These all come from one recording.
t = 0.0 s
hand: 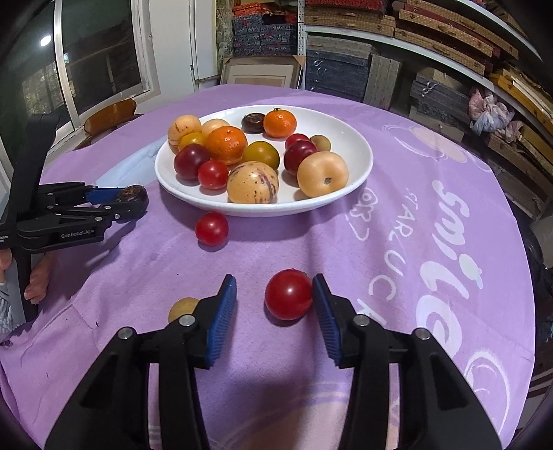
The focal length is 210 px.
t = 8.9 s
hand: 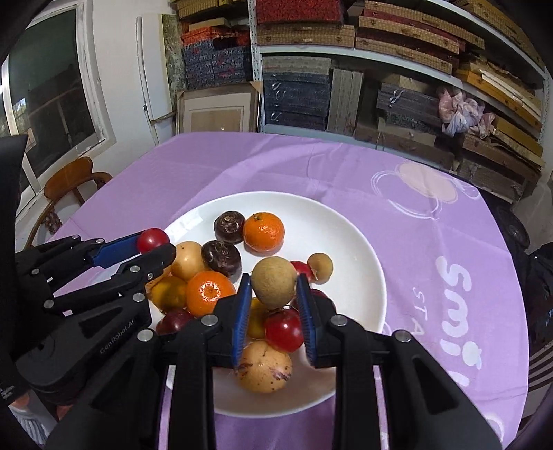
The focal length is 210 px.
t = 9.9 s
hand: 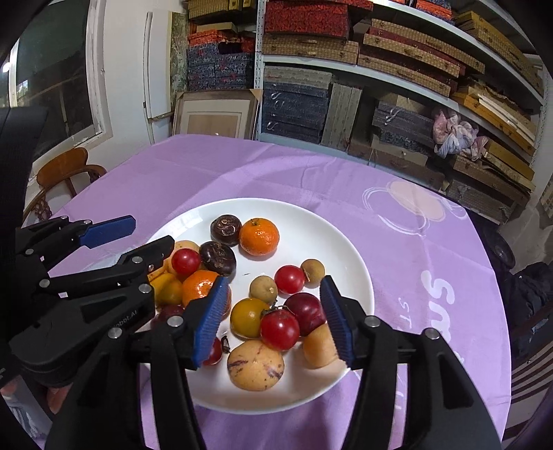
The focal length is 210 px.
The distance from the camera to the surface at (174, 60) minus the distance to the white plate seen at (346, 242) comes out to 79.4 centimeters.
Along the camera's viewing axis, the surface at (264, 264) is 25.0 centimeters out.
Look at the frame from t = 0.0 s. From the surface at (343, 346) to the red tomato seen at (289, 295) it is 5.9 centimeters.
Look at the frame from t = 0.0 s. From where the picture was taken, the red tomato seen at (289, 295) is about 11.8 centimeters away.
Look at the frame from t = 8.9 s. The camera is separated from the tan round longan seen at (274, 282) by 11.5 centimeters.
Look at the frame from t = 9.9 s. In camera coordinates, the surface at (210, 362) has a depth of 14.8 centimeters.
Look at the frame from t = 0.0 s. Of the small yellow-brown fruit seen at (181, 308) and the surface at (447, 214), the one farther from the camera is the surface at (447, 214).
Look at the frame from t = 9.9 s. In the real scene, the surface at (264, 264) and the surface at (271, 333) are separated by 11.2 centimeters, point to point.
